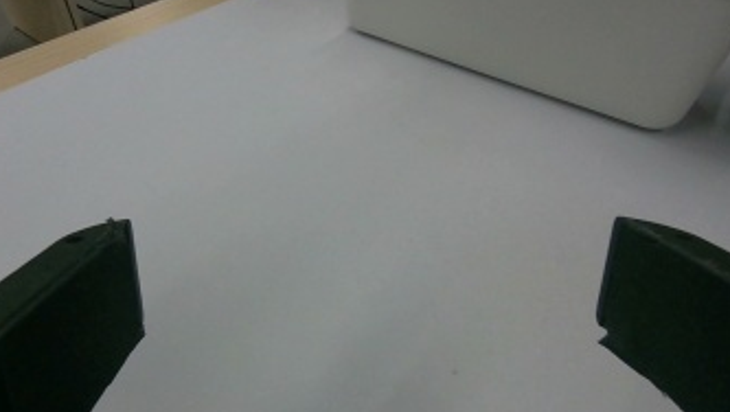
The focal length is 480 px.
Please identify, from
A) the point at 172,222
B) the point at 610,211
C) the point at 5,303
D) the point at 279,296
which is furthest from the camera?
the point at 610,211

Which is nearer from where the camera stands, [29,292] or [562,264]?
[29,292]

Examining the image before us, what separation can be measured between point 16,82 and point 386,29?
1.008 ft

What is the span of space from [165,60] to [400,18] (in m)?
0.191

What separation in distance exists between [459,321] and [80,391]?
0.176 meters

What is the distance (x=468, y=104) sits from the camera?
350 millimetres

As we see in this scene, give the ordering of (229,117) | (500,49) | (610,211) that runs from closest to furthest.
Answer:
1. (610,211)
2. (229,117)
3. (500,49)

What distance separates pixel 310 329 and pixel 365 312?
0.087ft

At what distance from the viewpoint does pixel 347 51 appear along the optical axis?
39.9 cm

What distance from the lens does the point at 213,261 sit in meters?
0.231

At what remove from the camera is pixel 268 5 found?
457mm

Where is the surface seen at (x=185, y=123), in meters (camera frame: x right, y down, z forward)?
(-0.121, -0.055, 0.311)

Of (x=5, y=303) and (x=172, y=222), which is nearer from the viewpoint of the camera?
(x=5, y=303)

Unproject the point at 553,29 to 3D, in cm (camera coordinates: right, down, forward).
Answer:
(12.3, -11.6, 31.9)

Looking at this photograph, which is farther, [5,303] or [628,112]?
[628,112]

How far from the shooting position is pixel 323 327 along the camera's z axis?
21.1 centimetres

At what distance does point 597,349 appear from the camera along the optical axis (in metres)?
0.215

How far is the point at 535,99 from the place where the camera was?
1.180ft

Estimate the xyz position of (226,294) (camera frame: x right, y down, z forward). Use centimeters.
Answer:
(-6.5, 4.1, 21.9)

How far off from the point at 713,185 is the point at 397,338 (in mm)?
227

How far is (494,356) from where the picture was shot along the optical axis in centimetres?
20.8

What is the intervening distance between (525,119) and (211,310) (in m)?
0.247

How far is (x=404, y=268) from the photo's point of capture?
0.782ft
